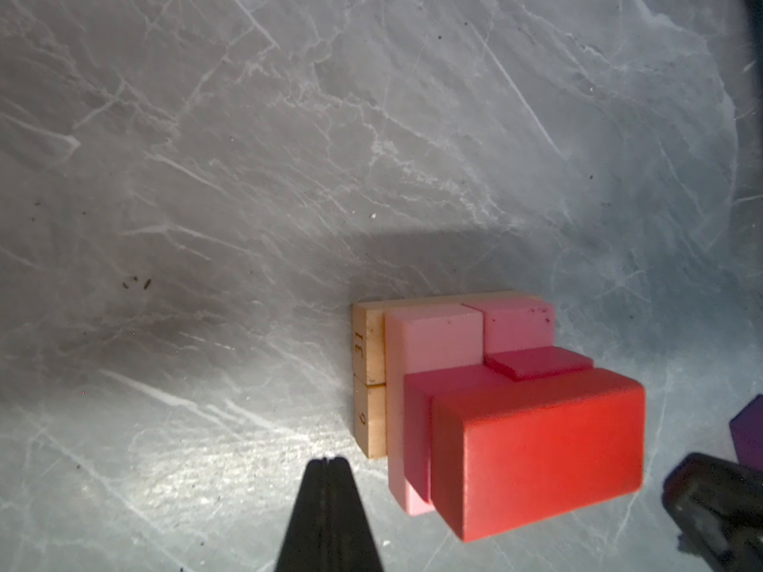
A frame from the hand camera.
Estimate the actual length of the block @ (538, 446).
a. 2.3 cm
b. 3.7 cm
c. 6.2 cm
c
